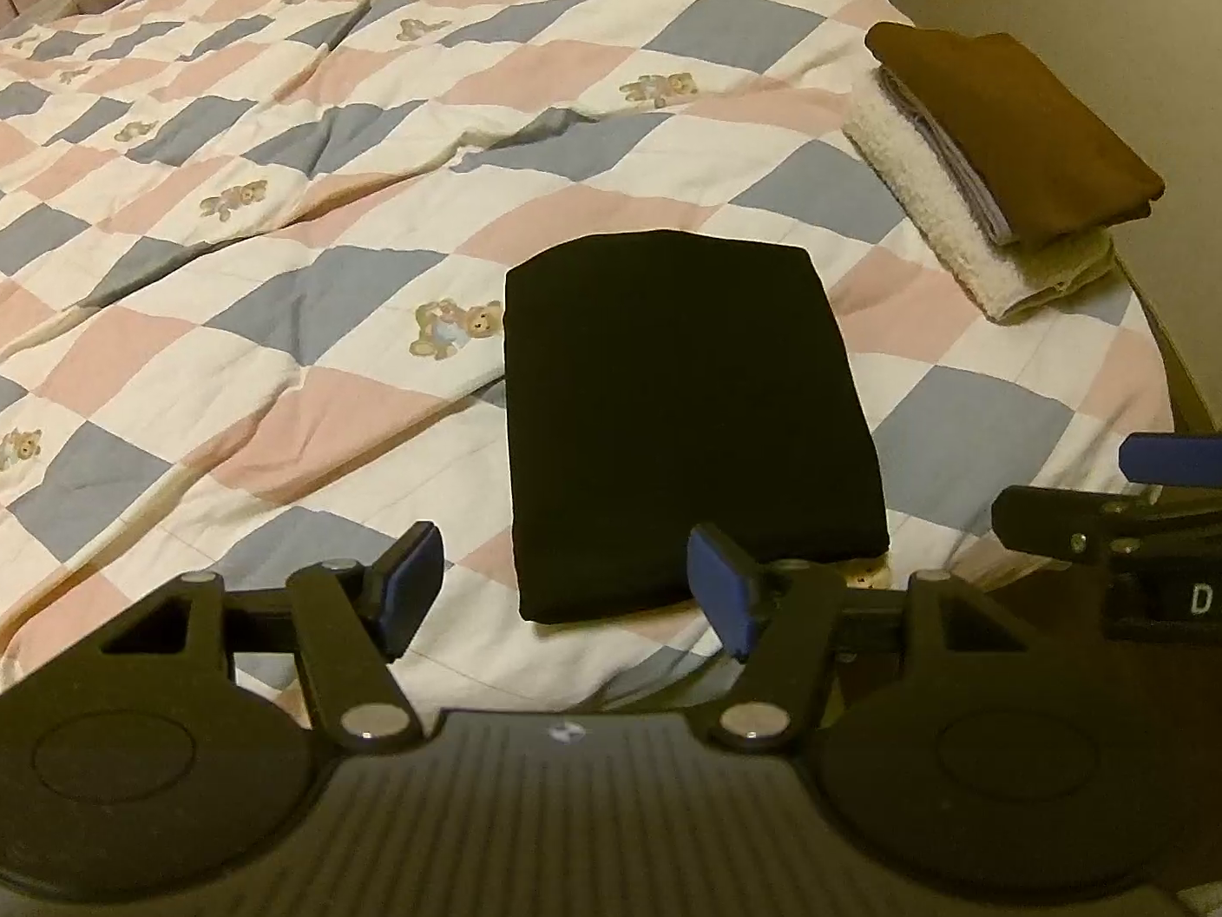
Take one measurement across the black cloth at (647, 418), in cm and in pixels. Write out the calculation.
Real size ~ 22.9 cm
Edge pixels: (508, 439), (854, 389)
Size in the image = sqrt((854 - 508)**2 + (439 - 389)**2) = 350 px
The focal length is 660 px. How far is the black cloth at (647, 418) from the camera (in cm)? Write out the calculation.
Distance from the camera = focal length * real size / size in the image = 660 * 22.9 / 350 = 43.2 cm
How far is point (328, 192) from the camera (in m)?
0.60
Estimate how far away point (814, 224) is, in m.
0.52
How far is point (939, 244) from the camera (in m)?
0.50
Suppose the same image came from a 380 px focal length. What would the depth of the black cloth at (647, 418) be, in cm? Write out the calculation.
Distance from the camera = focal length * real size / size in the image = 380 * 22.9 / 350 = 24.9 cm
